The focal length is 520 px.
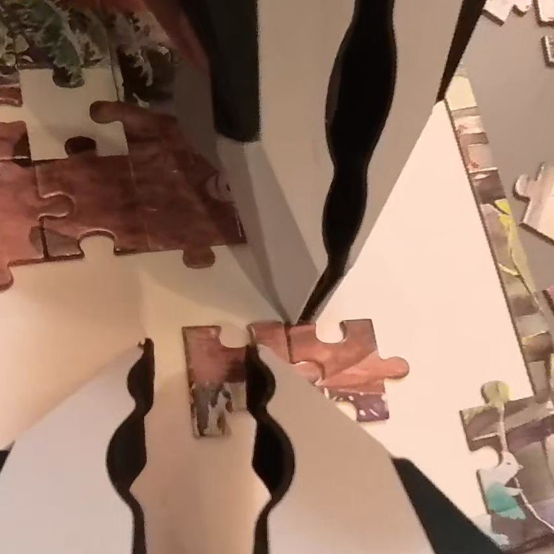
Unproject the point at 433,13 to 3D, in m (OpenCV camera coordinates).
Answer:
(0.033, -0.055, 0.141)

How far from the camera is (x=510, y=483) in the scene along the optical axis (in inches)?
6.82

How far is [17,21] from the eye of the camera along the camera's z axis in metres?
0.186

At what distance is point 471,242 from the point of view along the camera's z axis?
20.9 centimetres

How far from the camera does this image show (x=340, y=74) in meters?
0.150

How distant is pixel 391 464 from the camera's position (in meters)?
0.090

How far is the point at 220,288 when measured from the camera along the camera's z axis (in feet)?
0.555

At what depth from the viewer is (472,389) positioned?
7.25 inches

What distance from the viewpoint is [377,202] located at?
0.152 metres

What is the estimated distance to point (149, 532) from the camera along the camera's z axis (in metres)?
0.130
